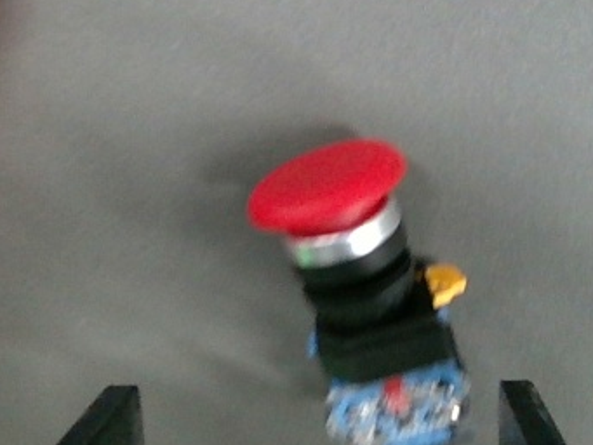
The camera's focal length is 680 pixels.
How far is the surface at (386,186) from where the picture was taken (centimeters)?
15.1 cm
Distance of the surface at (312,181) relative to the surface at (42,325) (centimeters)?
8.9 cm
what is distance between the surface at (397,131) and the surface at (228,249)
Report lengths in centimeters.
5.4 cm
